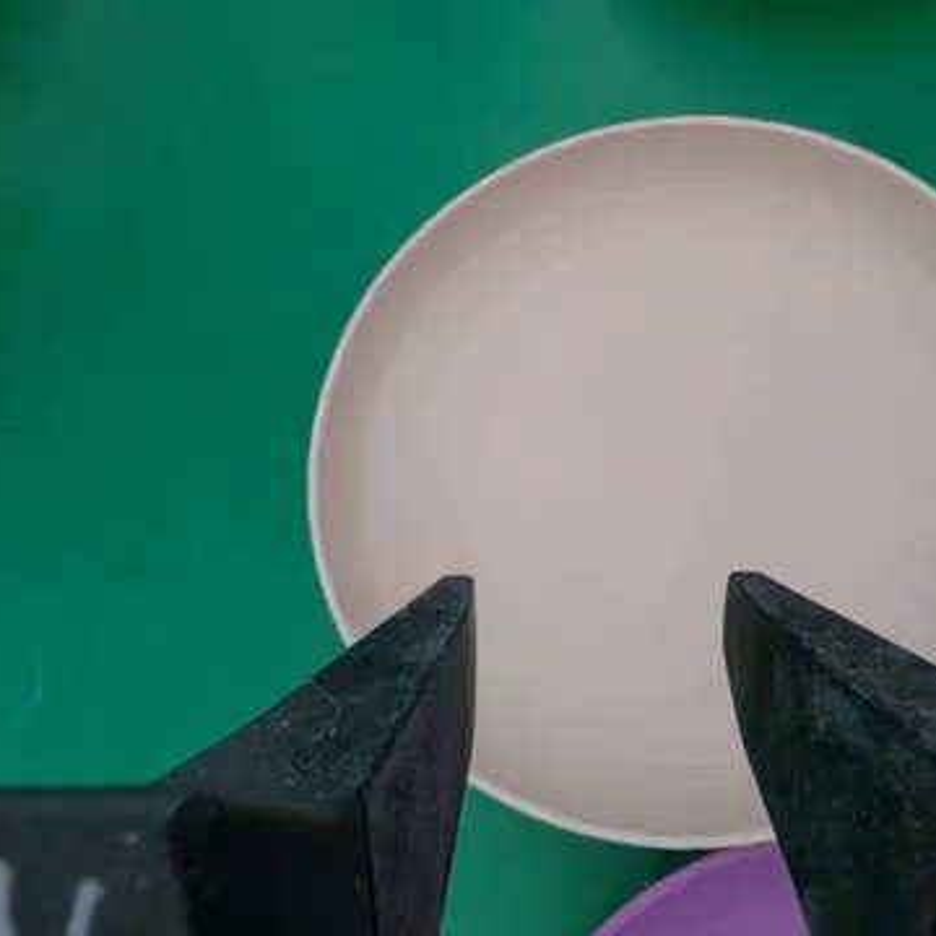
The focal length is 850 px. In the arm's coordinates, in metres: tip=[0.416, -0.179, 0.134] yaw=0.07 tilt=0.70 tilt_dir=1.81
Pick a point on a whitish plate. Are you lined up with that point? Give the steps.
Whitish plate: at (695, 373)
Where the gripper would land if it went straight down: (632, 696)
Offset right in the image ≈ 0.022 m
Offset up in the image ≈ 0.092 m
Image right, in the arm's axes = (cos(yaw), sin(yaw)) = (cos(0.07), sin(0.07)) = (0.998, 0.070)
Image up, in the arm's axes = (-sin(yaw), cos(yaw)) = (-0.070, 0.998)
Move = offset right * image right + offset up * image up = 0.022 * (0.998, 0.070) + 0.092 * (-0.070, 0.998) = (0.016, 0.093) m
New position = tip + move = (0.416, -0.179) + (0.016, 0.093) = (0.432, -0.086) m
Length of the move = sqrt(0.016^2 + 0.093^2) = 0.094 m
Lined up (within 0.02 m)? 0.094 >= 0.02, so no
